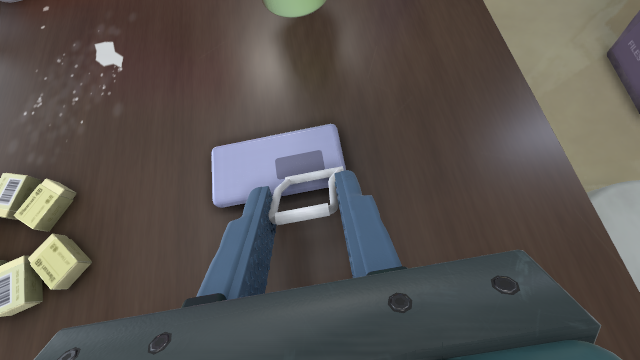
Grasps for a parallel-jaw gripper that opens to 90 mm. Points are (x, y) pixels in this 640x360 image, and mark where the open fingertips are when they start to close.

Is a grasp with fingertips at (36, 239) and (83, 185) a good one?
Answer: Yes

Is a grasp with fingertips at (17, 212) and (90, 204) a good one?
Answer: No

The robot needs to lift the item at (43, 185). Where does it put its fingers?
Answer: [[35, 240], [65, 173]]

